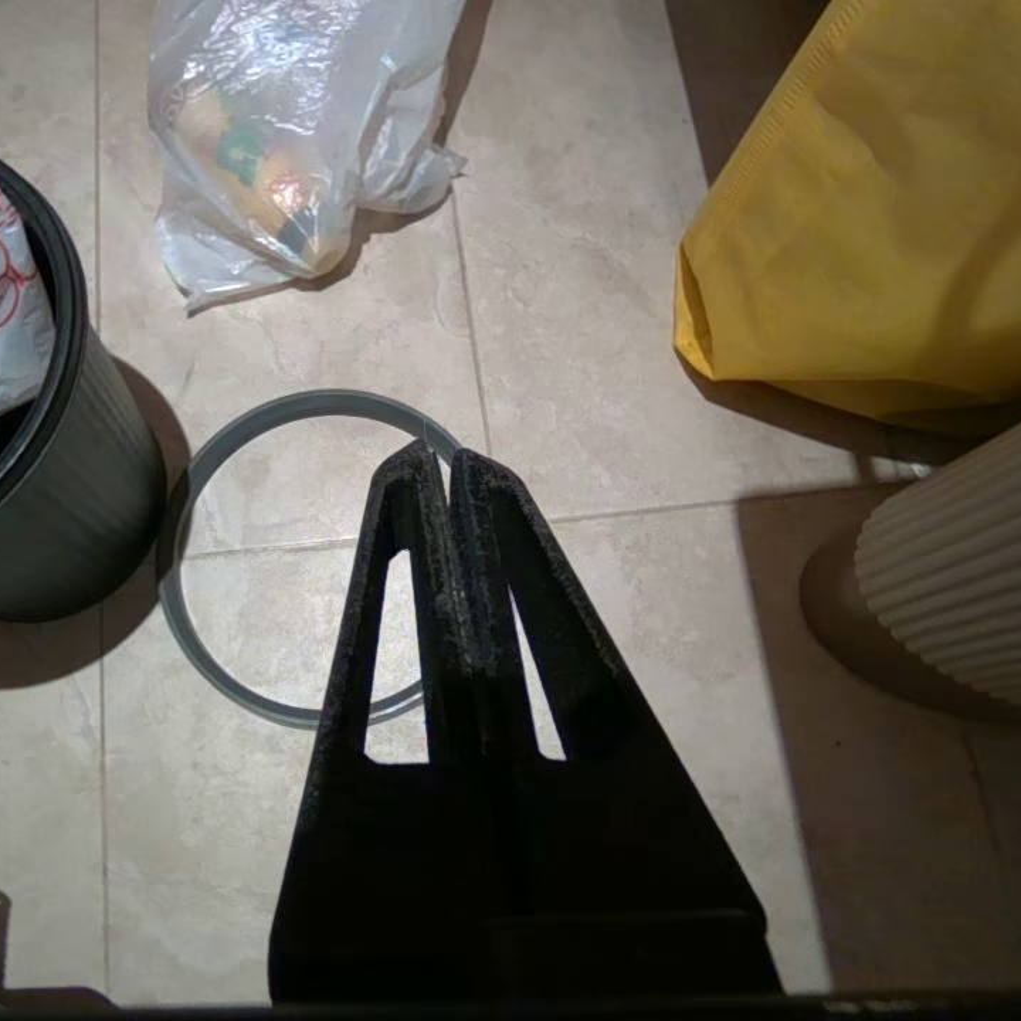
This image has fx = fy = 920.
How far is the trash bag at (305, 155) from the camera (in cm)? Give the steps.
Real size ≈ 22.7 cm
Edges: (165, 155), (454, 155)
Apparent size = 454 - 165 = 289 px
Depth = focal length · real size / apparent size = 920 · 22.7 / 289 = 72.3 cm
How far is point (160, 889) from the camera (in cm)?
62.1
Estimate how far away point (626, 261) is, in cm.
73.2
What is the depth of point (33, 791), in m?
0.64
